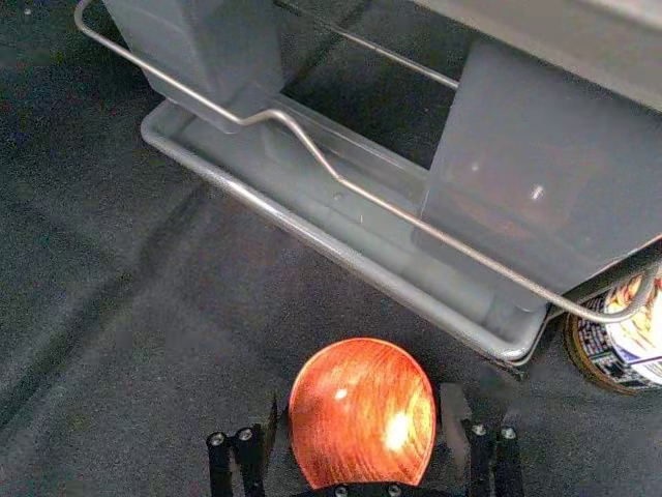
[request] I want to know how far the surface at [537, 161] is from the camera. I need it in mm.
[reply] About 97 mm
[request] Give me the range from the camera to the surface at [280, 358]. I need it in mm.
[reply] About 198 mm
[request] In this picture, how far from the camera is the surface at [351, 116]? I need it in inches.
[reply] About 9.9 in
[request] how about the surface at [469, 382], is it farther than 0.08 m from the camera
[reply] Yes
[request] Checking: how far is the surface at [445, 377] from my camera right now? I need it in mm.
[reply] About 192 mm
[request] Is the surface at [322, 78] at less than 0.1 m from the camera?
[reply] No
